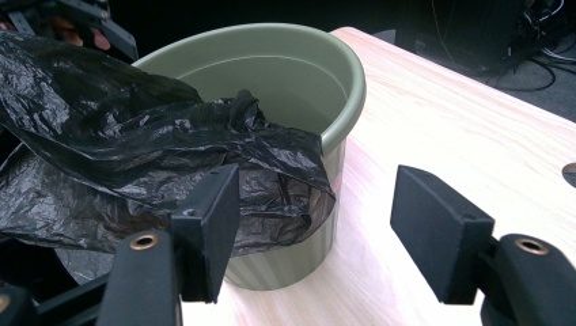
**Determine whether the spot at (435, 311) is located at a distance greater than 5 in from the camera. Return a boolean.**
True

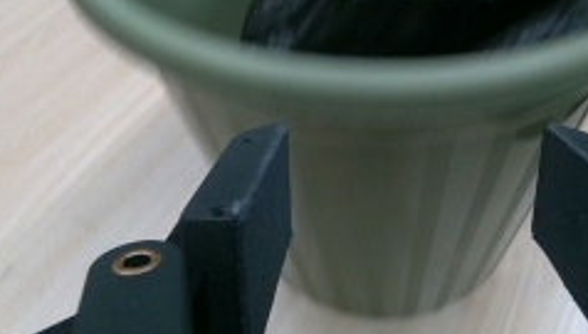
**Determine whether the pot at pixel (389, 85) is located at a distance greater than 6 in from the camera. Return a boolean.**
False

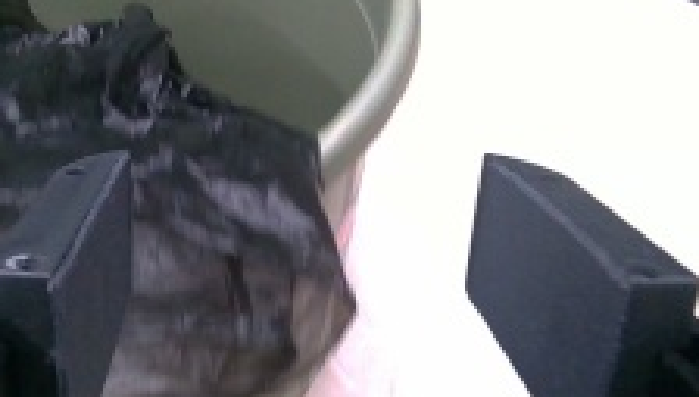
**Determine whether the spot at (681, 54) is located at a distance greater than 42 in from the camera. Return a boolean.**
False

